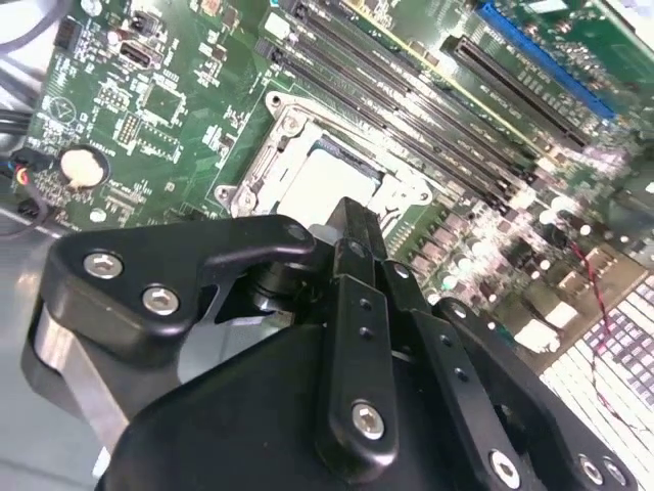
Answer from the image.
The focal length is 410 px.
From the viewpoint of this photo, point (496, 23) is 18.5 cm away.
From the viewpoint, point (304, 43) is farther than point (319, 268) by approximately 7.2 cm.
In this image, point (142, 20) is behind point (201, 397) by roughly 11.6 cm.
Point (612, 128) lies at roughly 21.6 cm from the camera.
